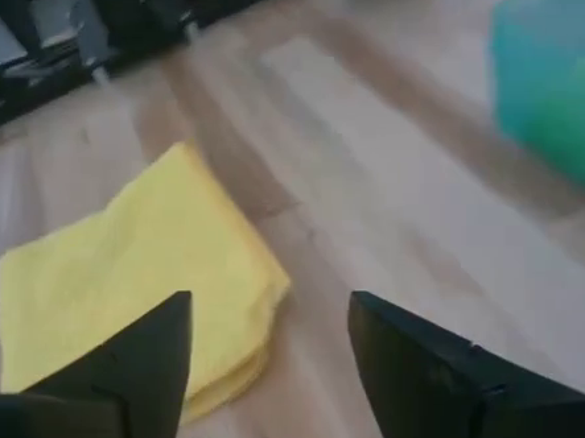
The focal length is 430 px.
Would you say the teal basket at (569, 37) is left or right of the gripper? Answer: right
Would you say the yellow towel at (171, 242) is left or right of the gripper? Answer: left
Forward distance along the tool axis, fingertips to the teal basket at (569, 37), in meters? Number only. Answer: 0.148
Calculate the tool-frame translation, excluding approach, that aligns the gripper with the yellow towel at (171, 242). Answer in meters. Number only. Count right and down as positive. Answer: (-0.049, 0.050)
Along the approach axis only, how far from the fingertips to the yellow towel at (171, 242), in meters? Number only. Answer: 0.167
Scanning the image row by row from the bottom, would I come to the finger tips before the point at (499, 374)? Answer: no
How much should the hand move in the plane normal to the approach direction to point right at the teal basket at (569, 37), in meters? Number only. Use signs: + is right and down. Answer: (0.167, -0.073)
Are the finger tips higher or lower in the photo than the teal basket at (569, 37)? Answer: lower
